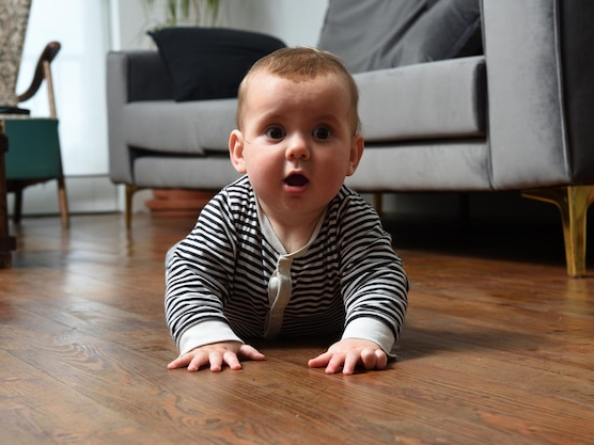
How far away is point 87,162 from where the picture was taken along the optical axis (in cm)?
471

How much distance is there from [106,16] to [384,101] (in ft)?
8.90

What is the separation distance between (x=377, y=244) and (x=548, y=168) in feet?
2.61

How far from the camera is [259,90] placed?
1.18m

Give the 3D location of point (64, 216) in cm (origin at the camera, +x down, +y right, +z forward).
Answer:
(-3, -94, 401)

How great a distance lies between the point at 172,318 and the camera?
3.92 feet

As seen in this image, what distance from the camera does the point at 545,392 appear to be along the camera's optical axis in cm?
96

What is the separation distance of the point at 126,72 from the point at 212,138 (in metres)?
0.71

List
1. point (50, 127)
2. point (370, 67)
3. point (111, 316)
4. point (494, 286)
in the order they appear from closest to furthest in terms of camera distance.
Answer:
point (111, 316)
point (494, 286)
point (370, 67)
point (50, 127)

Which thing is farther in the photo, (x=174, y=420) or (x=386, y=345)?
(x=386, y=345)

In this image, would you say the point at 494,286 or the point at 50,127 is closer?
the point at 494,286

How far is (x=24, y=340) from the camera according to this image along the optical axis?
1.33 meters

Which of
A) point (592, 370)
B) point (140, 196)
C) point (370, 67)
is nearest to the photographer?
point (592, 370)

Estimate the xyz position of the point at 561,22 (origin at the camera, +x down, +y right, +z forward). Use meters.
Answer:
(-0.38, 0.50, 1.88)

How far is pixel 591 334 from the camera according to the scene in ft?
4.26

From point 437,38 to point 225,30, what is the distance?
1.19 m

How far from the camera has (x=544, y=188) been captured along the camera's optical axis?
202 centimetres

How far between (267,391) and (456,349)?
32 cm

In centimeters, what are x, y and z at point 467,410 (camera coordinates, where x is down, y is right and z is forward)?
(17, 15, 89)

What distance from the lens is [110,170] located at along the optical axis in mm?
3705

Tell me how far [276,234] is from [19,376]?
1.16 feet

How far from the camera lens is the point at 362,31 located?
10.1 ft

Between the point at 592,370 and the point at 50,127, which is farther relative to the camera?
the point at 50,127
